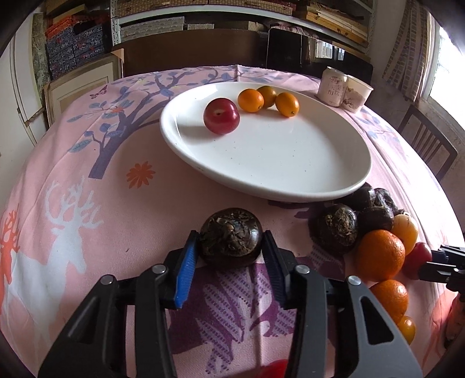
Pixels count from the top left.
The red plum: how wide?

About 3.9cm

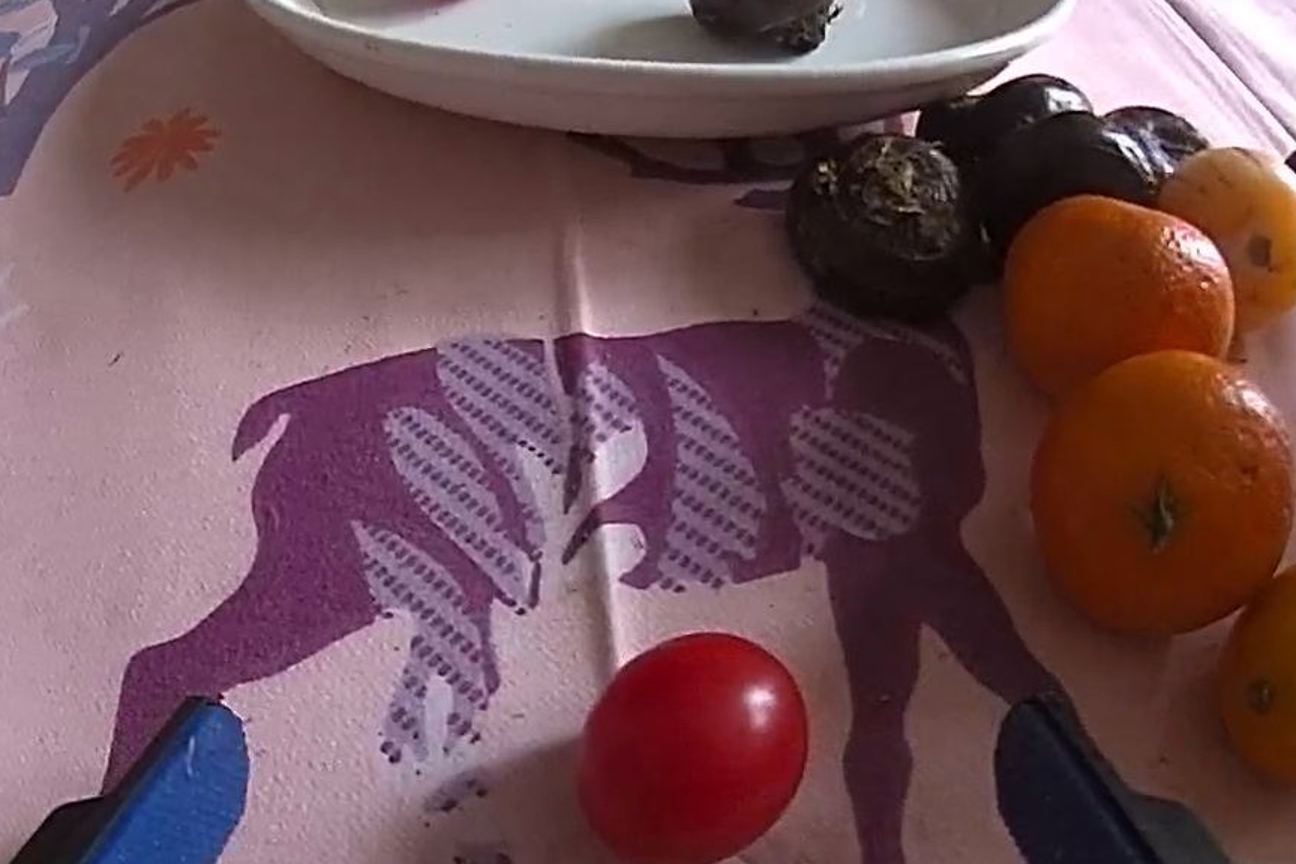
The red tomato: how wide?

About 3.0cm

